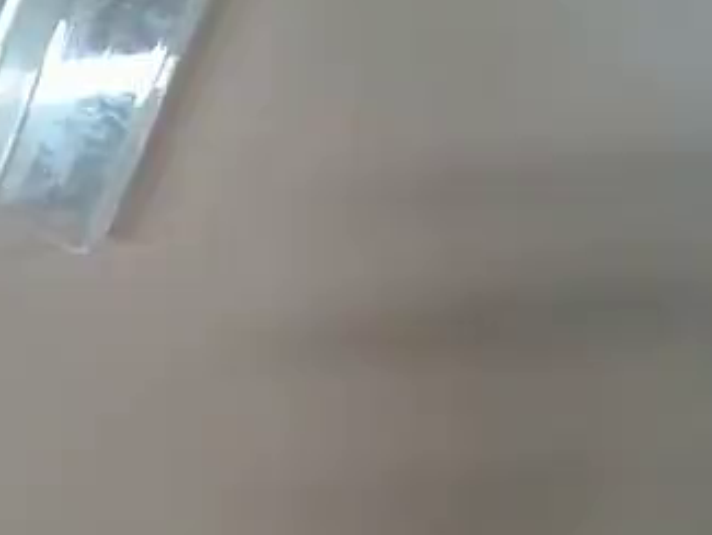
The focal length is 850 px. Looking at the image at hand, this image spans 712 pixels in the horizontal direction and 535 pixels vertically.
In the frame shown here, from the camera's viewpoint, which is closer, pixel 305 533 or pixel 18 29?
pixel 18 29

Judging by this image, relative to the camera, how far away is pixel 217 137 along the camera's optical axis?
576 millimetres

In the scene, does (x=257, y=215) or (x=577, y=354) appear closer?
(x=257, y=215)

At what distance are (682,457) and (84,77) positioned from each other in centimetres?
50.2

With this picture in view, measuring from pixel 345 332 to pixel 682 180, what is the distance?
0.250 metres

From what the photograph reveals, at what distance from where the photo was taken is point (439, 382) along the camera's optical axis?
0.620m

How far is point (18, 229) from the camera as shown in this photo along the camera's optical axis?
571mm

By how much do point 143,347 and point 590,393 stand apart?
12.68 inches

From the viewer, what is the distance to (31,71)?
0.531 metres

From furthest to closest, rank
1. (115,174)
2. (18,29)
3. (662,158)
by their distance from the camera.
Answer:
(662,158), (115,174), (18,29)

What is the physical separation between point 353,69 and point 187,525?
34.9 centimetres

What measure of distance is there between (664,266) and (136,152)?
0.373m

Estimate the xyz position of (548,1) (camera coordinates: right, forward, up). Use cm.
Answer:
(12.3, 58.6, 17.3)

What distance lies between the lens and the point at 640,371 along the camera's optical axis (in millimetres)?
633

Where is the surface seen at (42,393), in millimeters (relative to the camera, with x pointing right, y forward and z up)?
(-228, 591, -91)

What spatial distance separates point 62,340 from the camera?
0.586 metres

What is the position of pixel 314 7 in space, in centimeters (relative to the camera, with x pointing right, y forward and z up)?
(-2.9, 57.0, 17.0)

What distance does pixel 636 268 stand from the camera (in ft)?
2.038

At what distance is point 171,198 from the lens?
0.579m

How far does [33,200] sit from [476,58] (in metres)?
0.313

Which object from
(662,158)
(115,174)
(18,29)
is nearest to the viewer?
(18,29)

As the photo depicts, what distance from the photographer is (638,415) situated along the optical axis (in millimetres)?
639
